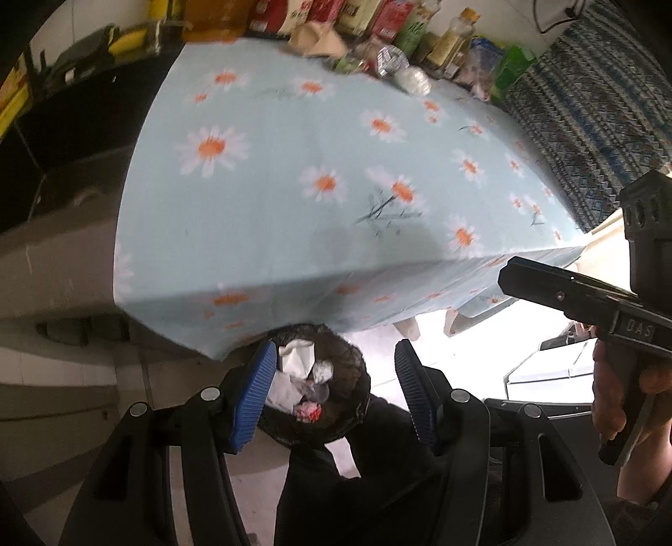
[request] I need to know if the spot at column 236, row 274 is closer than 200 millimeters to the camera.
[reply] yep
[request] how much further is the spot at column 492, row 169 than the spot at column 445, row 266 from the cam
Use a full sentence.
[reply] Relative to the camera, the spot at column 492, row 169 is deeper than the spot at column 445, row 266 by 86 millimeters.
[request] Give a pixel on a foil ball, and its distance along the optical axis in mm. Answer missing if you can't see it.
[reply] column 413, row 80, 282 millimeters
